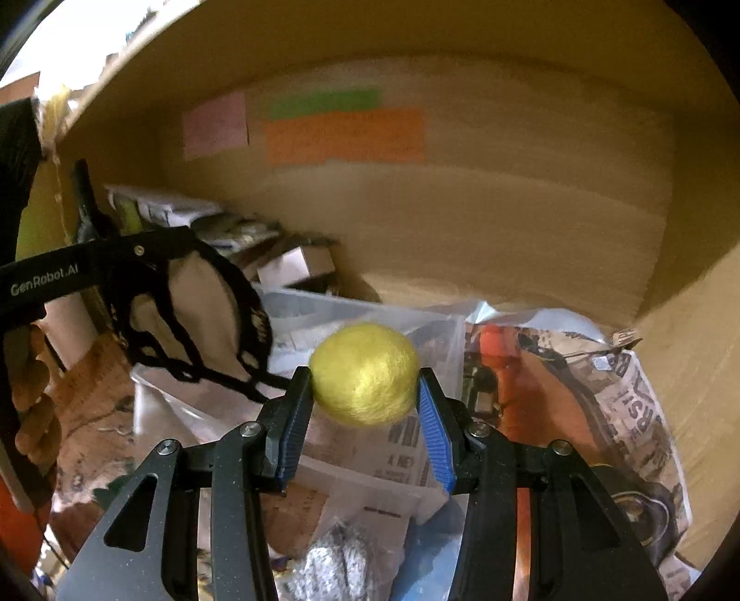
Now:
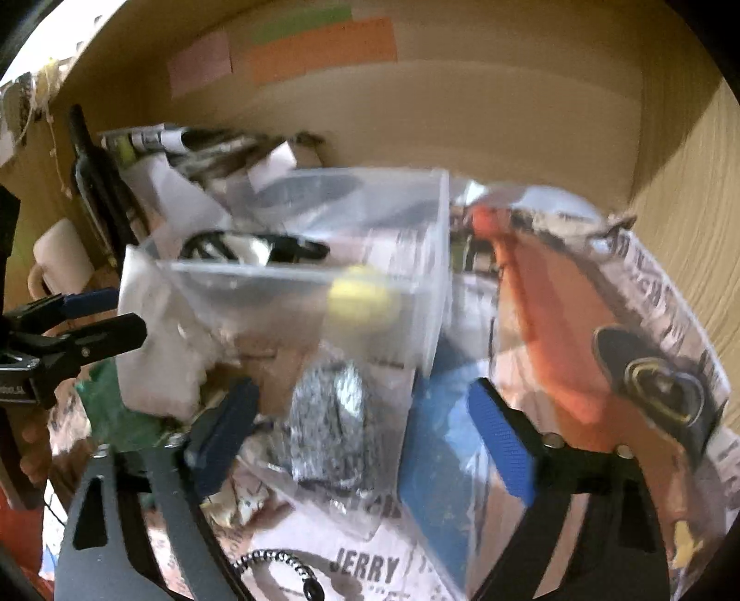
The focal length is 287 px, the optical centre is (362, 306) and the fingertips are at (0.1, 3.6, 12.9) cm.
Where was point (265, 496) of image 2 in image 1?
out of view
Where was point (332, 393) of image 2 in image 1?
[341, 558]
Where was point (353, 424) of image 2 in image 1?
[357, 579]
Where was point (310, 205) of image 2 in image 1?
[320, 322]
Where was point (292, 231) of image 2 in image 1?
[300, 349]
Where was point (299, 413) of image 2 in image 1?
[313, 568]
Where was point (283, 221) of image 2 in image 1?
[291, 333]
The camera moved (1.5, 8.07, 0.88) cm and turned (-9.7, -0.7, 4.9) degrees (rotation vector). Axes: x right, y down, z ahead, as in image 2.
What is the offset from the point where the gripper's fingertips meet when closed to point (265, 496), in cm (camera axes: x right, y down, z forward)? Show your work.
In image 1: out of view, so can't triangulate
Depth by eye ≈ 11.1 cm
Right of the camera ≈ -4.8 cm
Down from the camera ≈ 9.2 cm
Offset = (right, down, depth) - fingertips = (-4.8, 9.2, 11.1) - (0.1, 3.6, 12.9) = (-4.9, 5.6, -1.8) cm
Would closing now pinch that exact spot? no
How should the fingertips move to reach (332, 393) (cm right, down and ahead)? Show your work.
In image 1: (341, 558)
Lens distortion: too large to triangulate
Depth by eye ≈ 12.8 cm
Right of the camera = (x - centre x) × depth / focal length = (332 - 362) × 12.8 / 287 = -1.3 cm
Down from the camera = (y - centre y) × depth / focal length = (393 - 306) × 12.8 / 287 = 3.9 cm
Offset = (right, down, depth) - fingertips = (-1.3, 3.9, 12.8) - (0.1, 3.6, 12.9) = (-1.4, 0.3, -0.1) cm
Would closing now pinch that exact spot? yes
